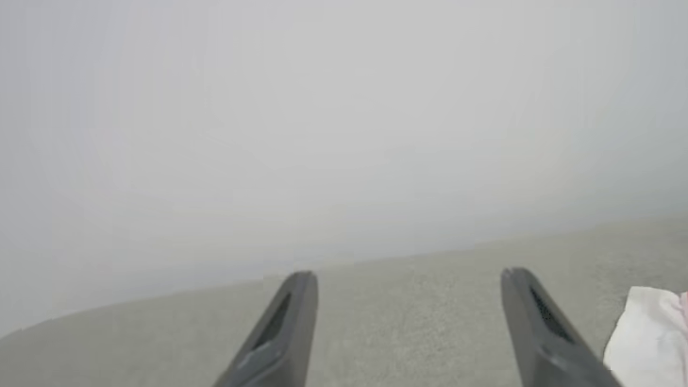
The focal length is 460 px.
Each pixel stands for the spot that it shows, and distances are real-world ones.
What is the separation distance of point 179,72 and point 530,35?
37.6 centimetres

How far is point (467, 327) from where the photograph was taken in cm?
33.7

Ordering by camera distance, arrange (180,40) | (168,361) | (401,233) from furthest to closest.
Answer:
(401,233), (180,40), (168,361)

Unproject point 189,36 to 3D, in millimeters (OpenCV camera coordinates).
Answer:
(-142, -146, 463)

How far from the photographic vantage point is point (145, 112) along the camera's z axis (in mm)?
485

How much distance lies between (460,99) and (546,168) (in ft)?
0.55

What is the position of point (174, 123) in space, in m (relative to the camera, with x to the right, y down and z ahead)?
(-0.166, -0.069, 0.493)

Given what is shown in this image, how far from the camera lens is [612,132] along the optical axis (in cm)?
59.2

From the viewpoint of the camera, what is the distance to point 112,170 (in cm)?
50.3

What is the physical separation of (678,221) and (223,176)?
0.48m

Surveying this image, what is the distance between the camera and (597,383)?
6.6cm

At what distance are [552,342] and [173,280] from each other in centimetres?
54.2

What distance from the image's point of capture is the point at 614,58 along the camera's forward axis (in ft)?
1.79

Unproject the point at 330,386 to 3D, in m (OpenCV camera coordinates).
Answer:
(-0.009, 0.127, 0.306)

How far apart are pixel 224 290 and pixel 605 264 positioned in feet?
1.11

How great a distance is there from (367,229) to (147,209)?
24.2 centimetres

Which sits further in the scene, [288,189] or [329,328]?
[288,189]

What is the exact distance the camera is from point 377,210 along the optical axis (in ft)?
1.87

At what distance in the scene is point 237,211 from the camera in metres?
0.54

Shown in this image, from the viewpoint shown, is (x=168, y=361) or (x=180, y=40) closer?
(x=168, y=361)

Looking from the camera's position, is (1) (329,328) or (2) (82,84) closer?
(1) (329,328)

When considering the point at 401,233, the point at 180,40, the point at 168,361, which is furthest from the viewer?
the point at 401,233

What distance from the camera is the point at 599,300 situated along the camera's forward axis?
1.116 feet
